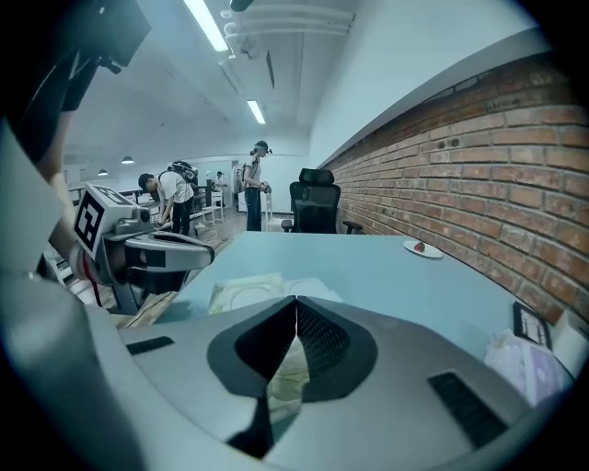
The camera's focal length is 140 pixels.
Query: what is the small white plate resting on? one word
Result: Table
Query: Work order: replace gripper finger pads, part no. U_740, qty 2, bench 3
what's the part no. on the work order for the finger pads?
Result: The part number is U_740.
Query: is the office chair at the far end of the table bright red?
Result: No, it's black.
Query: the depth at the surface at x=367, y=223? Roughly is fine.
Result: The camera is separated from the surface at x=367, y=223 by 1.1 metres.
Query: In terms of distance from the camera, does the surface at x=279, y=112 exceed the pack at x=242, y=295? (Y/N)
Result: Y
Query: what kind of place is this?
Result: An indoor office or workshop
